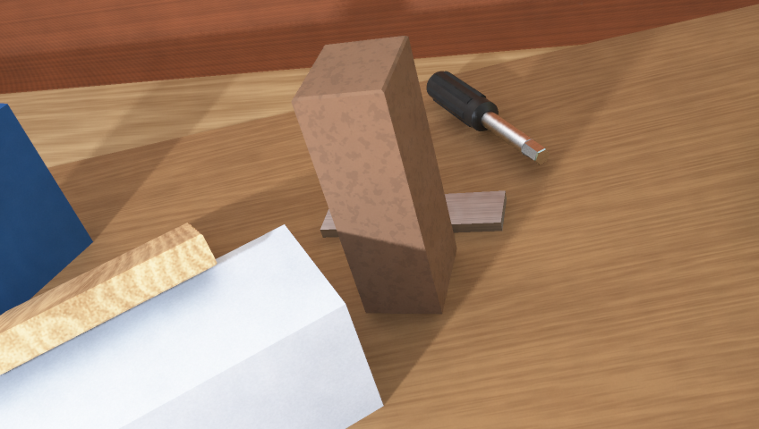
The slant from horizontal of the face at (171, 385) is 0°.
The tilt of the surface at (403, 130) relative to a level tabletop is 90°.
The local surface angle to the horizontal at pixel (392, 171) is 90°.
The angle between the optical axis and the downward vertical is 53°.
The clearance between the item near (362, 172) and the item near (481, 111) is 5.3cm.
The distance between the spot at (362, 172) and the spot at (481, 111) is 12.7cm.
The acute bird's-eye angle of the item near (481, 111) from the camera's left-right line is 64°.
